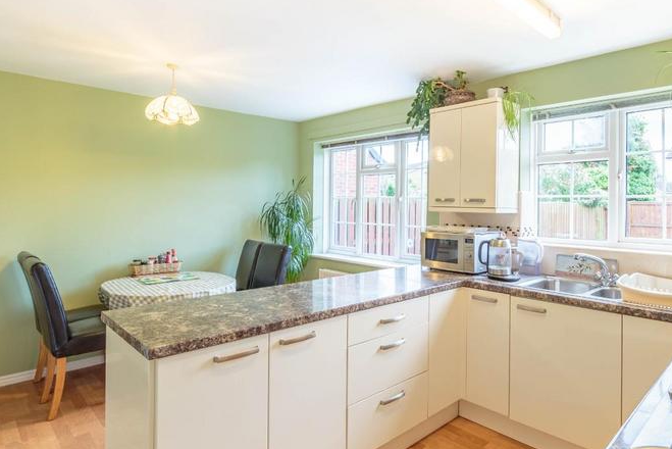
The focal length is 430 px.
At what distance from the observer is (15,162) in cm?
371

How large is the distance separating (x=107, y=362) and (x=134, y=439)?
0.41m

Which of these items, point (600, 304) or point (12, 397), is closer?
point (600, 304)

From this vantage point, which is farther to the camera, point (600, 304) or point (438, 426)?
point (438, 426)

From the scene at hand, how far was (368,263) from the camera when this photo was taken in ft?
14.0

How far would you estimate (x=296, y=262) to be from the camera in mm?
4739

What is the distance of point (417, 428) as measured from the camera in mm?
2441

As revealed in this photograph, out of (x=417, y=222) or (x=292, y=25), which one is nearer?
(x=292, y=25)

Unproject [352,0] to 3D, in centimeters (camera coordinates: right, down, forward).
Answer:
(10, -111, 210)

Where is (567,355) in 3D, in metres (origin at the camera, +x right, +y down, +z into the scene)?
(1.19, 0.67, 2.04)

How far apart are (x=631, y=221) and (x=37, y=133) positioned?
14.6 feet

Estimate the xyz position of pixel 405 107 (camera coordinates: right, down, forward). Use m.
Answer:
(0.67, -1.09, 3.87)

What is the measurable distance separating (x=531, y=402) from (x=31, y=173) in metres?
3.98

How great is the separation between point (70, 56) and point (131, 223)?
59.6 inches

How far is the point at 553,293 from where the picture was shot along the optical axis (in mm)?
2102

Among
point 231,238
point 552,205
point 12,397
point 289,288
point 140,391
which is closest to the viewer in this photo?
point 140,391

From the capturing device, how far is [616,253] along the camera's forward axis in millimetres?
2409

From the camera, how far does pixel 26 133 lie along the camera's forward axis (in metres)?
3.74

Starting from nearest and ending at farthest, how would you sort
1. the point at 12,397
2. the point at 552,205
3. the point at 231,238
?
the point at 552,205
the point at 12,397
the point at 231,238

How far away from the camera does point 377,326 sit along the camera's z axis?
82.4 inches

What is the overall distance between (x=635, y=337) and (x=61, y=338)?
333 cm

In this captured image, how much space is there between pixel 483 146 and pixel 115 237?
3255 mm

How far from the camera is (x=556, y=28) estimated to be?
207cm
